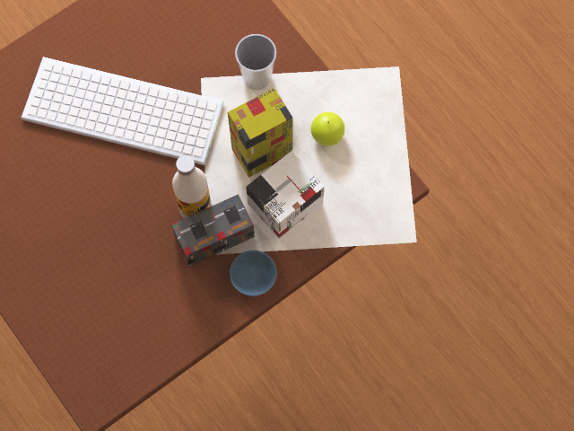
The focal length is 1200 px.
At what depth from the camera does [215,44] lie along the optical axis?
2.313 m

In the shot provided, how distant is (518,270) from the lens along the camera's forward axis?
315.4cm

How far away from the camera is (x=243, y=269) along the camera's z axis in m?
2.168

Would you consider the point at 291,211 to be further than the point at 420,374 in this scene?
No

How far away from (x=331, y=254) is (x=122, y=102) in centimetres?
48.7

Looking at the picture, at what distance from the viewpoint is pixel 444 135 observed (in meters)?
3.273

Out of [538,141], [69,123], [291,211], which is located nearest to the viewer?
[291,211]

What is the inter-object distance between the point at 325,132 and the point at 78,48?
1.683ft

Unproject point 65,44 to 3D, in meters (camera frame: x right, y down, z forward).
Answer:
(-0.426, -0.329, 2.314)

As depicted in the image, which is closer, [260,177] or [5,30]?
[260,177]

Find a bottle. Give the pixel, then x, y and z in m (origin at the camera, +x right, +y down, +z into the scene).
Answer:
(190,188), at (-0.164, -0.047, 2.046)

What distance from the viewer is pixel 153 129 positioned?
2.240 metres

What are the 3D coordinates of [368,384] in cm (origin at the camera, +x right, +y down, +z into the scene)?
(20.7, 43.1, 306.0)

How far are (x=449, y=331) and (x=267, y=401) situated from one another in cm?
50.3

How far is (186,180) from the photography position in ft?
6.632

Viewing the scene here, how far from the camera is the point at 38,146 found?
88.50 inches

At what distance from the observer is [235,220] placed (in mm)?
2125

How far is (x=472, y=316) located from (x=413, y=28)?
0.838 metres
